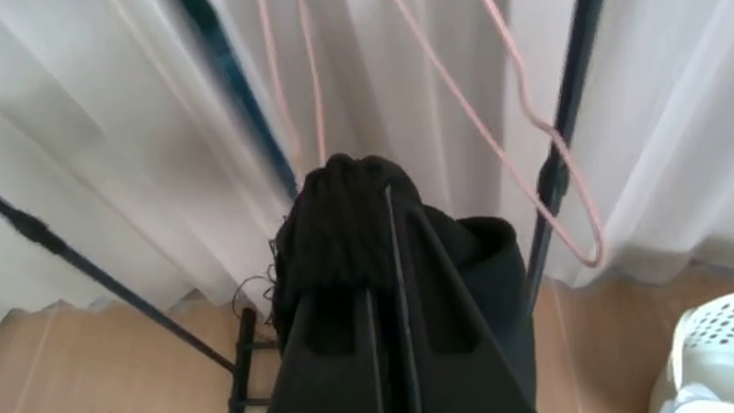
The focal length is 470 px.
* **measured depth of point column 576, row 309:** 1.28 m
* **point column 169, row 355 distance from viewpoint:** 1.44 m
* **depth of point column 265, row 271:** 1.23 m
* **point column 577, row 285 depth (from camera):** 1.28 m
